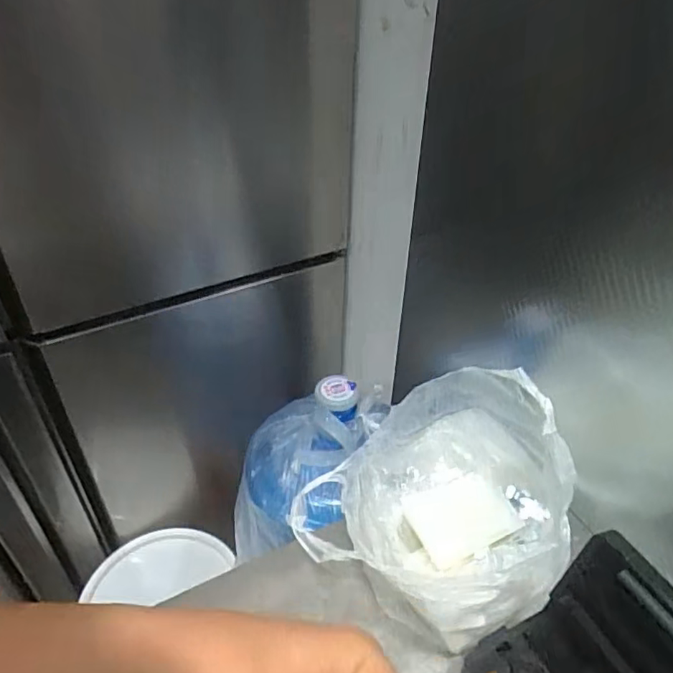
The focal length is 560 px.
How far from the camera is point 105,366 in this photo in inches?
46.45

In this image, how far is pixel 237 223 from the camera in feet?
3.837

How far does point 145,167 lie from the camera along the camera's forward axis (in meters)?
1.091

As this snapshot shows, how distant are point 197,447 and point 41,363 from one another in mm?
522

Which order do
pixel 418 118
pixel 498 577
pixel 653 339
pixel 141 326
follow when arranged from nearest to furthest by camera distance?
pixel 498 577 < pixel 418 118 < pixel 653 339 < pixel 141 326

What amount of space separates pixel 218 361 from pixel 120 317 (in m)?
0.368

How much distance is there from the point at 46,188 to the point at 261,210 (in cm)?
49.1

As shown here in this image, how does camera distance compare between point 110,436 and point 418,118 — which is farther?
point 110,436

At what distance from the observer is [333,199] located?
38.78 inches

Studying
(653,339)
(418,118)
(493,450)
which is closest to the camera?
(493,450)

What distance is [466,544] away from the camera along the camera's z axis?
22.04 inches

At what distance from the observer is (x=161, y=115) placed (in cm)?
91.9

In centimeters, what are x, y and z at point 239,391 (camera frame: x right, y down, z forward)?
(-21.5, 12.1, 122.9)

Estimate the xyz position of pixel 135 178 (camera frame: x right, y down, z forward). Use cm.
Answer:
(-41.2, -32.4, 114.0)

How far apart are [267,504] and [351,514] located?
8.56 inches

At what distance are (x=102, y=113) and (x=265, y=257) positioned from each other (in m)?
0.423

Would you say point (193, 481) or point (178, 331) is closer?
point (178, 331)

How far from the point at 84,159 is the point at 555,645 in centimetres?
114.2

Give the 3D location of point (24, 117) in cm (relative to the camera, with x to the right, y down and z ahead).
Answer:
(-63.8, -44.7, 113.7)

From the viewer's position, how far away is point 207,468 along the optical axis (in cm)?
129.6

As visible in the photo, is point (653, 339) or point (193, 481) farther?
point (193, 481)

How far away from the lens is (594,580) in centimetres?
47.3

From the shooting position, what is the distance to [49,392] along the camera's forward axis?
2.767 ft
